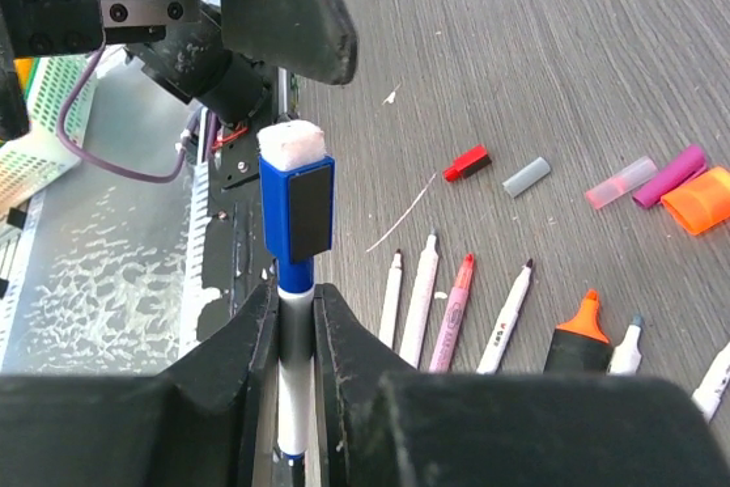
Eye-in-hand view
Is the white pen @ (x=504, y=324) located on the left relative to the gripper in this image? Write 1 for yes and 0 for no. 0
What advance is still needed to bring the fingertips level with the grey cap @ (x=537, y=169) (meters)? 0.165 m
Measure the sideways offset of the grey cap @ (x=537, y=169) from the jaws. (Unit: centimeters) right by 15.5 cm
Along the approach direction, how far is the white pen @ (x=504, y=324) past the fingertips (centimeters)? 7.4 cm
